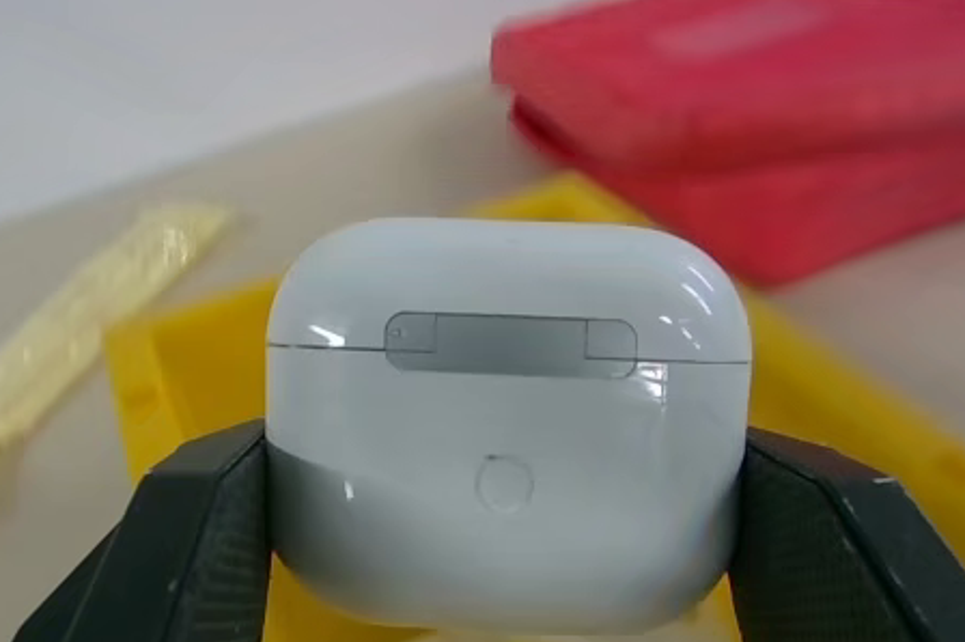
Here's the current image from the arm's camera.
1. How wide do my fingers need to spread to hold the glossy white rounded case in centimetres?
5.1
